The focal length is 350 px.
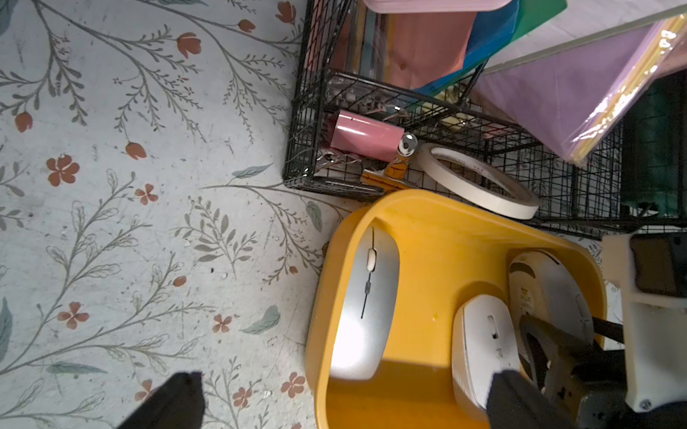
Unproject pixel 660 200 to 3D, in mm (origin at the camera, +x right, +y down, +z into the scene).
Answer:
(206, -9, 228)

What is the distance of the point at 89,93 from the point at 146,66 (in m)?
0.036

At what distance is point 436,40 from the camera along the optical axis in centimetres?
21.7

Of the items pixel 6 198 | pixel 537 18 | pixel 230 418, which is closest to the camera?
pixel 537 18

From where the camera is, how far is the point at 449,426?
27.9 centimetres

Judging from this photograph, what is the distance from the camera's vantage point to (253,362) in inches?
9.82

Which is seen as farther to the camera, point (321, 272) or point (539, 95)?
point (321, 272)

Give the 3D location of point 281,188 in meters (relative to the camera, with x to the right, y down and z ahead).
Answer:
(-0.046, -0.019, 0.254)

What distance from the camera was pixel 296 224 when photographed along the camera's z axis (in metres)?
0.260

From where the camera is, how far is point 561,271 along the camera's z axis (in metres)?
0.293

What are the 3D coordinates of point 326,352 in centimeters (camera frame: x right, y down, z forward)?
(-0.9, 7.1, 19.9)

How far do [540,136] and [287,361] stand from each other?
222 millimetres

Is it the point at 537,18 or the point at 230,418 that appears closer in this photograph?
the point at 537,18

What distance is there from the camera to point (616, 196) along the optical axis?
0.846 feet

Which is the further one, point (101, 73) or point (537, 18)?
point (101, 73)

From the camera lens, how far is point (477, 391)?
0.290m

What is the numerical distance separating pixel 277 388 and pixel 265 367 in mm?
17

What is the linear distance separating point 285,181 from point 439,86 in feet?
0.387

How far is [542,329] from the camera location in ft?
0.875

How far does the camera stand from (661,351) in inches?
7.33

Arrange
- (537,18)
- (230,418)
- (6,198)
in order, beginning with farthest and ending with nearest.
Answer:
(230,418) > (6,198) > (537,18)

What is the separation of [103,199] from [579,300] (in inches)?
13.87

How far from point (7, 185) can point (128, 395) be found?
135mm
